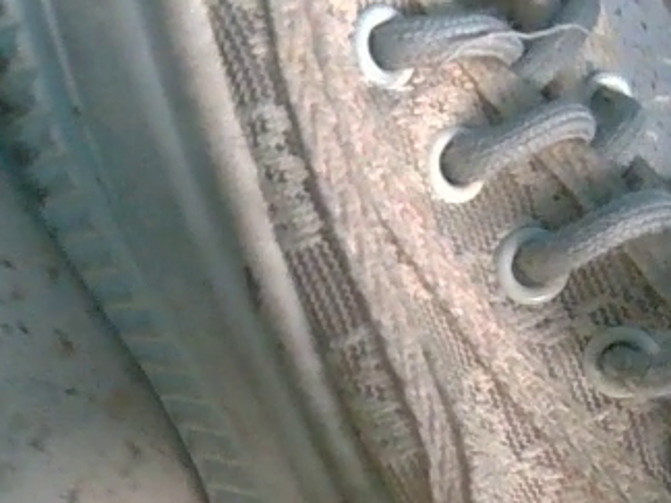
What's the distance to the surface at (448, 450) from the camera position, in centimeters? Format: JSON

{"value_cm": 8.8}

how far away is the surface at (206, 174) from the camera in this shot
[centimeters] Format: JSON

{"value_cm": 8.2}

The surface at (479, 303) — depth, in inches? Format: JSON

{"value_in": 3.6}

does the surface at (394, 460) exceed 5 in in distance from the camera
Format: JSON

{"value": false}

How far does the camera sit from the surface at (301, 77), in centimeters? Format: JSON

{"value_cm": 8.1}

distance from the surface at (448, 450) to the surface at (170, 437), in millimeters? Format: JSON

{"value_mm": 50}

